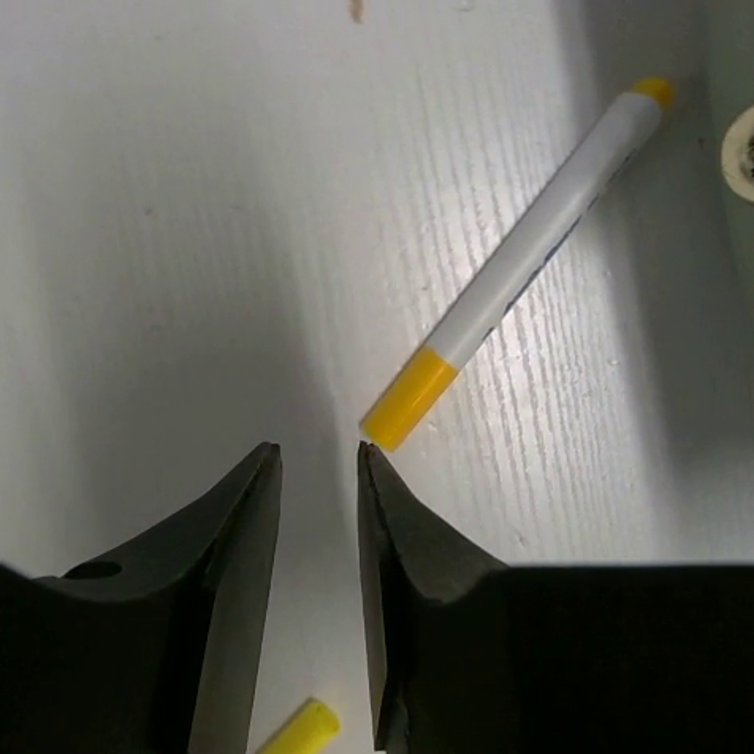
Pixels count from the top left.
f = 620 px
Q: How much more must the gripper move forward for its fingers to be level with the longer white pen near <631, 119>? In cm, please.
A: Around 7.8 cm to go.
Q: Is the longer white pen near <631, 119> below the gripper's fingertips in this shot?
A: No.
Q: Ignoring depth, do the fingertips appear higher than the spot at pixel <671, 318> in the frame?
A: No.
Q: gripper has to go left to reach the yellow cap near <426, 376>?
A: no
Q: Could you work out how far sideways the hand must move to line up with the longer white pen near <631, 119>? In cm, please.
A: Maybe 8.2 cm right.
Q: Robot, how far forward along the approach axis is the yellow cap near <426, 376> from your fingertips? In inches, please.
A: 1.2 in.
